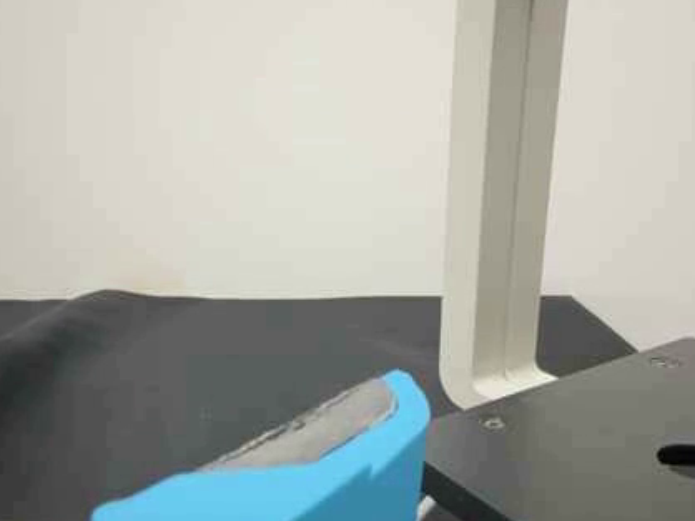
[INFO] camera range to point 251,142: 34.6 inches
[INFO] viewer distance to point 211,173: 35.3 inches
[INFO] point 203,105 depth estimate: 34.3 inches
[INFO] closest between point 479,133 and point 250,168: Point 479,133
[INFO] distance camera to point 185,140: 34.8 inches
